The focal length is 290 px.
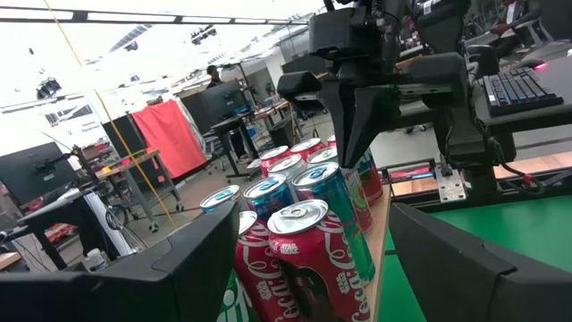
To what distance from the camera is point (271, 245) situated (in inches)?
9.56

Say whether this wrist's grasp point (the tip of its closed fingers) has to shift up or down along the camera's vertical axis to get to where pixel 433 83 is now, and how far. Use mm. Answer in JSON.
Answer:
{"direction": "up", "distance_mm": 87}

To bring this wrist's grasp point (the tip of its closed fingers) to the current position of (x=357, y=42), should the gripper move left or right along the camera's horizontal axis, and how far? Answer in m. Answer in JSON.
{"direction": "right", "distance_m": 0.047}

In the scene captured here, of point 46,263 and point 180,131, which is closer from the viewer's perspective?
point 46,263

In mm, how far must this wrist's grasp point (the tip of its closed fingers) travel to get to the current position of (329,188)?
183

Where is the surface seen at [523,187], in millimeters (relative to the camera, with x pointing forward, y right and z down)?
(589, 483, 49)

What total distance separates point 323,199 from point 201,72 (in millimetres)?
5506

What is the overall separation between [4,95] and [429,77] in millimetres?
5651

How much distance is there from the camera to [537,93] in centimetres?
81.1

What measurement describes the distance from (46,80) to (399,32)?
566.9 cm

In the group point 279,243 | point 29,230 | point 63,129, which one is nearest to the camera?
point 279,243

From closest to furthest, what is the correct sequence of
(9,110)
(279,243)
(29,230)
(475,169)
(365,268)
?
1. (279,243)
2. (365,268)
3. (475,169)
4. (29,230)
5. (9,110)

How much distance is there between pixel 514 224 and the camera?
549 mm

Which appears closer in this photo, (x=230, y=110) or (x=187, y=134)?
(x=230, y=110)

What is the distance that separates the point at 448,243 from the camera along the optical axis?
0.07 meters

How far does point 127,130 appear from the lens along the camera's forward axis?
160.73 inches

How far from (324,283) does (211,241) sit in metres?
0.18

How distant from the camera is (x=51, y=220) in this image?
8.372 feet

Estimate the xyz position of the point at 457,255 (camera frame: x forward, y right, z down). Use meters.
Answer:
(0.069, 0.041, 0.022)

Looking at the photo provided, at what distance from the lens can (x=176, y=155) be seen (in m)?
4.99

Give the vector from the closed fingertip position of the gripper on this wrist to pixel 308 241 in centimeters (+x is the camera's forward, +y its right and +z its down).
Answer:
(11.7, 0.6, 4.2)

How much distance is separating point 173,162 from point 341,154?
508.1 cm

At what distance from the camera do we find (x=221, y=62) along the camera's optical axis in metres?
5.27

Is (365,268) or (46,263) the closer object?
(365,268)

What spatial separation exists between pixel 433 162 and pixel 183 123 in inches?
193.11

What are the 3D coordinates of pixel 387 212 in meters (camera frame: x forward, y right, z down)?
(0.441, 0.151, 0.074)

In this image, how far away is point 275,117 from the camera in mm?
5194
